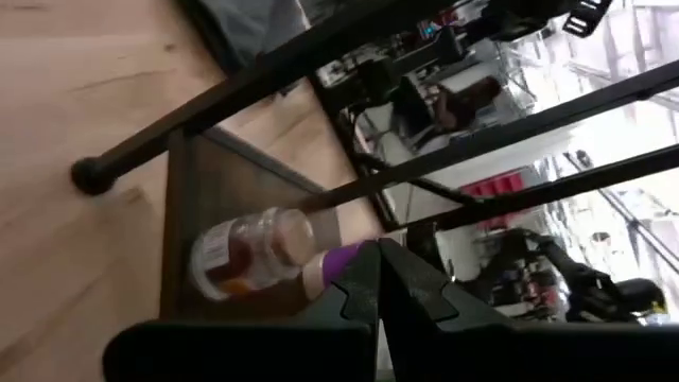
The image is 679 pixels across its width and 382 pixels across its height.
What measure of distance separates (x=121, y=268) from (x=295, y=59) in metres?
0.204

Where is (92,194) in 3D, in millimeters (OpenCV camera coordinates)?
(-188, 1, 257)

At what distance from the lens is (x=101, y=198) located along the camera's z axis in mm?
262

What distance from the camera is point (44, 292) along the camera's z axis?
0.213 meters

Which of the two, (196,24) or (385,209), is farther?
(385,209)

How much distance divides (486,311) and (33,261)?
0.880ft

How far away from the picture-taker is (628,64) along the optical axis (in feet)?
9.122

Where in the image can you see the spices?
(249, 246)

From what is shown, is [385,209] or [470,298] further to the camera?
[385,209]

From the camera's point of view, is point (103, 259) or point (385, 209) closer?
point (103, 259)

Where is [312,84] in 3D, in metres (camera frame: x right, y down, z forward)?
(-0.060, -0.224, 0.704)

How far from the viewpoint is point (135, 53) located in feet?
1.089

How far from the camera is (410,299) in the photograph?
68mm

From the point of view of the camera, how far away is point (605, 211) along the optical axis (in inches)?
133.29

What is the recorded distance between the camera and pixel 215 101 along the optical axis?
22.3 cm

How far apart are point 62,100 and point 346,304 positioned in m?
0.303

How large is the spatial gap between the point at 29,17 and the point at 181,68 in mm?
139

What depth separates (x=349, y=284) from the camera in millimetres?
73
